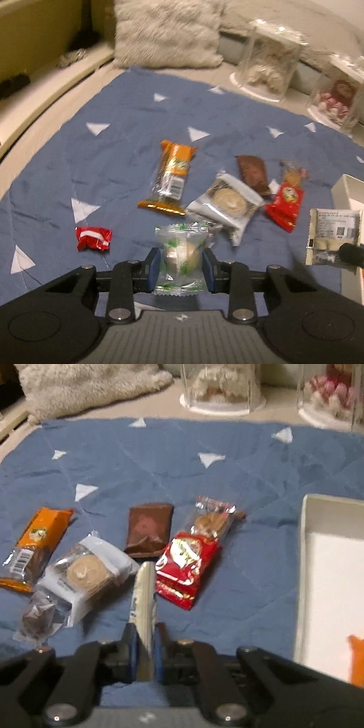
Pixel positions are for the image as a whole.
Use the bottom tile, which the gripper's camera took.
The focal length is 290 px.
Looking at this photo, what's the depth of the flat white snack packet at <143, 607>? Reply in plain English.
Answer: 12.9 cm, roughly.
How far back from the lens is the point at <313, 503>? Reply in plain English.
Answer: The depth is 27.9 cm.
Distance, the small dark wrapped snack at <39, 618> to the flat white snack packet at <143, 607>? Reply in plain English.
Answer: Around 17.5 cm, point to point.
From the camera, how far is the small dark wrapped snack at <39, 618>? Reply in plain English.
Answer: About 24.9 cm from the camera.
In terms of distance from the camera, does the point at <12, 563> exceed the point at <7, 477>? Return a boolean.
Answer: false
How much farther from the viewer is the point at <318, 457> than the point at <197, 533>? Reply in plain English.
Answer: The point at <318, 457> is farther by 8.1 cm.
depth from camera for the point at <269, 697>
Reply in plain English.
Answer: Its depth is about 6.2 cm.
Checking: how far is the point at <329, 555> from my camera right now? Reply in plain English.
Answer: Its depth is about 28.3 cm.
